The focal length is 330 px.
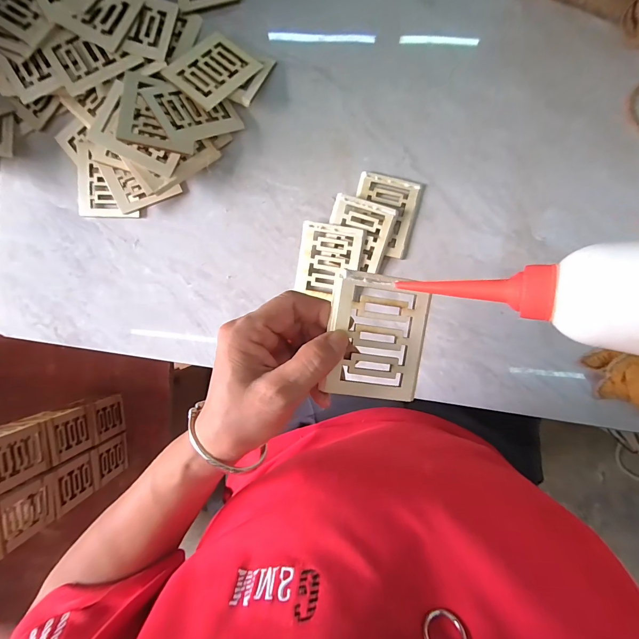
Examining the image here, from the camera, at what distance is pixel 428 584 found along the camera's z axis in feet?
0.578

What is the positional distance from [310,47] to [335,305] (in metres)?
0.313

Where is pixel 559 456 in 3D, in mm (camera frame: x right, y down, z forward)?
(732, 418, 1011)

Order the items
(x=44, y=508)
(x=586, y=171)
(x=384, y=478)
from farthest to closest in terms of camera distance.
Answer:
(x=44, y=508)
(x=586, y=171)
(x=384, y=478)

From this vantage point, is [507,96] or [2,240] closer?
[507,96]

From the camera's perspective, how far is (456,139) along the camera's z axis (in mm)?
346

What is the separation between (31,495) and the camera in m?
0.441

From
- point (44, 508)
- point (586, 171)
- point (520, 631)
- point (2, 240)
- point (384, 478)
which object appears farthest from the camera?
point (44, 508)

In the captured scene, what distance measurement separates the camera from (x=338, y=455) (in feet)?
0.789

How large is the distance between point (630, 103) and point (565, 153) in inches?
3.23

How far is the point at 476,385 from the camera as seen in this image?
0.358m

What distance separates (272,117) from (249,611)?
41.6 centimetres

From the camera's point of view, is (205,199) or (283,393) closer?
(283,393)

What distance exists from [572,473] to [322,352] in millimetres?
1212

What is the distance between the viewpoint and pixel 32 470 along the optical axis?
44.5 cm

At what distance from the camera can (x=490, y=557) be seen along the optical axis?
182 millimetres

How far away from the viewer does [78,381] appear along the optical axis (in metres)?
0.622

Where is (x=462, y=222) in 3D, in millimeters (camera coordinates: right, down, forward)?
(152, -104, 352)

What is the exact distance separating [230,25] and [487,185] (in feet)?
1.059

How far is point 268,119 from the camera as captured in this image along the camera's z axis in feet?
1.183

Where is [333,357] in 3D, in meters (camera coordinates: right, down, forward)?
(0.009, 0.023, 0.201)

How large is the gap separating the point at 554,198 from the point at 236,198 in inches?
13.35

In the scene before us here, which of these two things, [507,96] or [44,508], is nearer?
[507,96]
